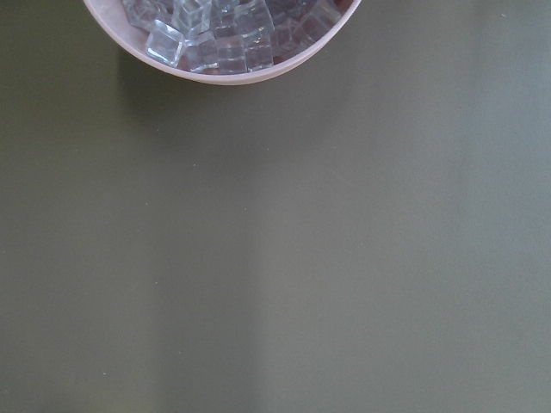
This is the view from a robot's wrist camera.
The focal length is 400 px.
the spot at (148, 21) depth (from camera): 28.6 centimetres
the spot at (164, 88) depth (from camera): 34.3 centimetres
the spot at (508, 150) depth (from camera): 33.0 centimetres
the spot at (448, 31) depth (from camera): 32.9 centimetres
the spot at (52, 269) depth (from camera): 35.3 centimetres
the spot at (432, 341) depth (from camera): 33.8 centimetres
